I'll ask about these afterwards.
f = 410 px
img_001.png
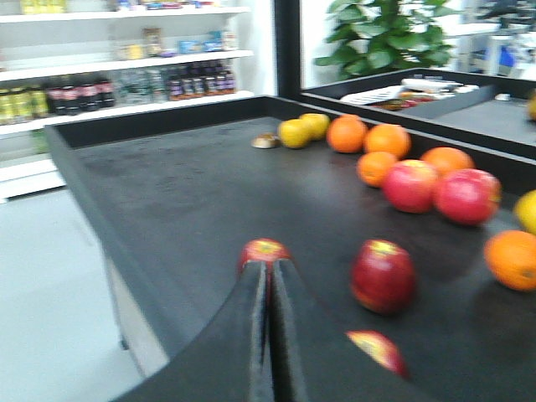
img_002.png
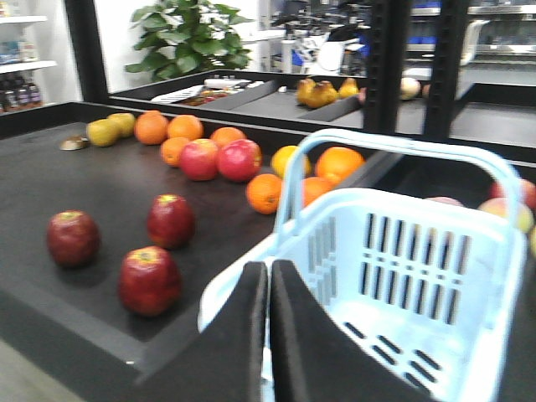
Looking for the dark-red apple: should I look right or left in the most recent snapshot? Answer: left
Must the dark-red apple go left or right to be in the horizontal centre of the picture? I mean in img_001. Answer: left
